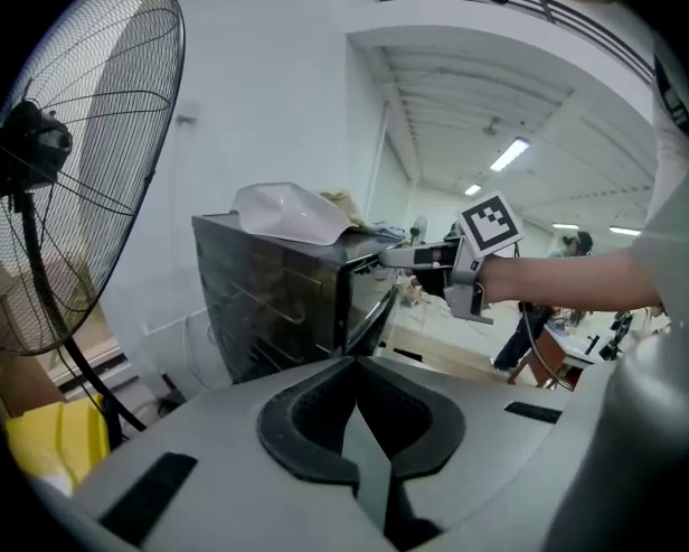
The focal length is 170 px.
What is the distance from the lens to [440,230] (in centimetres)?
459.0

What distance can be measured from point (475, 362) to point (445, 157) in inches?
153.70

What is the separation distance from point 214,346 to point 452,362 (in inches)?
72.76

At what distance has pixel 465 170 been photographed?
3.092 m

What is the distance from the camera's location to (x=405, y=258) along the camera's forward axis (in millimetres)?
223

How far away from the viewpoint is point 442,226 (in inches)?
179.08

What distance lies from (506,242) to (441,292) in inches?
4.94

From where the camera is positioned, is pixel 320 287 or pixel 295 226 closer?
pixel 320 287

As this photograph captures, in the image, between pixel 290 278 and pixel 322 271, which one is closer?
pixel 322 271

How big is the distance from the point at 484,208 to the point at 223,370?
1002 millimetres

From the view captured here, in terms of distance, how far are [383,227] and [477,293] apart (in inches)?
13.45

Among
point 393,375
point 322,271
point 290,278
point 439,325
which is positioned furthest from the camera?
point 439,325

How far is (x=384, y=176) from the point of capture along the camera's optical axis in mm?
2538

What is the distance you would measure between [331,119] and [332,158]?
0.303 m

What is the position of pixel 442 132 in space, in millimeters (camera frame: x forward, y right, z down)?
(2105, 1642, -2448)

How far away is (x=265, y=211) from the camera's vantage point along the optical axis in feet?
0.783

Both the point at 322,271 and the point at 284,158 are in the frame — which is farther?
the point at 284,158

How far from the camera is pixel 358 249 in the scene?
0.278m

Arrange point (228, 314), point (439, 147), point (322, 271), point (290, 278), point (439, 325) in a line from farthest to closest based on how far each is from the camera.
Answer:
1. point (439, 147)
2. point (439, 325)
3. point (228, 314)
4. point (290, 278)
5. point (322, 271)

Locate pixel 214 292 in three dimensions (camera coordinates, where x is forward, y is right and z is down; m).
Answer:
(0.392, -0.349, 0.045)

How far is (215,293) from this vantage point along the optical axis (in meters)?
0.389

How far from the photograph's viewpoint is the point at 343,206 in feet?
1.140

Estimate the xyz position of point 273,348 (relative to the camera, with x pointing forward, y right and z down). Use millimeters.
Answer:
(308, -141, 144)
